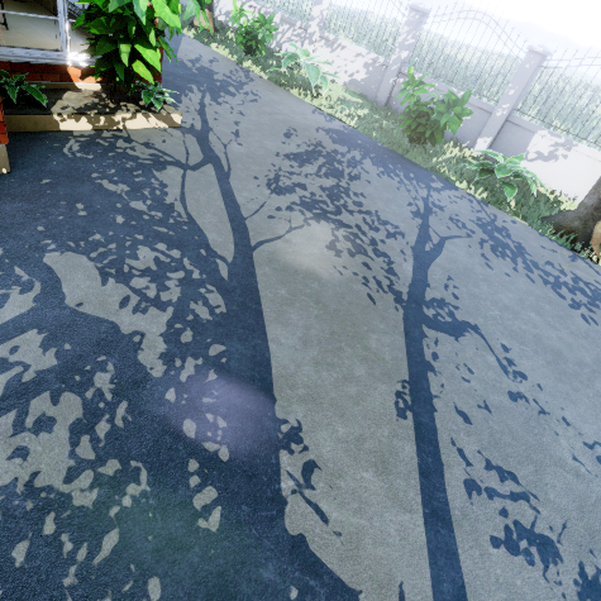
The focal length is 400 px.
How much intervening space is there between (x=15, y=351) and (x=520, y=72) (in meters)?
11.4

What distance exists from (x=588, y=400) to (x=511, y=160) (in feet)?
20.2

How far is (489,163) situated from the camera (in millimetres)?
9017

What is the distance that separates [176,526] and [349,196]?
228 inches

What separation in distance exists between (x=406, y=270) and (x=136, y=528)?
4.47m

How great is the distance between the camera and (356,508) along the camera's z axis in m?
2.82

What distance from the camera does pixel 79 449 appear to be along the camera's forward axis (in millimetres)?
2541

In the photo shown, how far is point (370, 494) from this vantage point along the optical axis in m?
2.94

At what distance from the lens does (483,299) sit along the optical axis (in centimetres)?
562

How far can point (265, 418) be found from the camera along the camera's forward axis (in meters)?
3.16

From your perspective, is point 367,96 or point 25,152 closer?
point 25,152

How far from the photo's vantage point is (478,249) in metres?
6.81

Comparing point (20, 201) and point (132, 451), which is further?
point (20, 201)

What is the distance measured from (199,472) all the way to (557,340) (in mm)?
4787

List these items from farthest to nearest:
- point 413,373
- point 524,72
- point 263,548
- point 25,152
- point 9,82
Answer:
point 524,72 → point 9,82 → point 25,152 → point 413,373 → point 263,548

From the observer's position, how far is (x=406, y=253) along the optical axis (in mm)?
5994

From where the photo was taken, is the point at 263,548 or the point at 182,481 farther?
the point at 182,481

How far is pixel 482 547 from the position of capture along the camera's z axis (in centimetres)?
289

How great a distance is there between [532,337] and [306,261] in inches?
117

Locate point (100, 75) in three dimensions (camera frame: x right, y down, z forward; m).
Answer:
(-3.07, -3.42, 6.15)

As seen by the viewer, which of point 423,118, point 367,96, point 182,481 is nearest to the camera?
point 182,481

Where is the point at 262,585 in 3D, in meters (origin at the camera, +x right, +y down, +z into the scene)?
(-0.23, 1.67, 2.29)

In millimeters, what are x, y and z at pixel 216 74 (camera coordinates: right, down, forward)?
(-2210, -5860, 10680)
